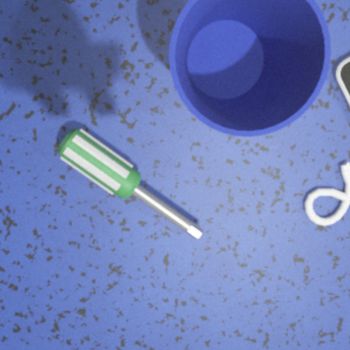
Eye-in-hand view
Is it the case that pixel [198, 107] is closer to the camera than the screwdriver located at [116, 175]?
Yes
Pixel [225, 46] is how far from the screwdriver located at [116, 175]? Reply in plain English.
approx 0.114 m
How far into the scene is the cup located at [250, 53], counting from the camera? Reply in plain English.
It's 0.346 m away.
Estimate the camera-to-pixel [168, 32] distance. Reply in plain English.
The camera is 0.344 m from pixel [168, 32].
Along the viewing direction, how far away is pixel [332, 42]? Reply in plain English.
Depth: 0.351 m.
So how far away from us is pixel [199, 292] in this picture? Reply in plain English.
It's about 0.383 m away.
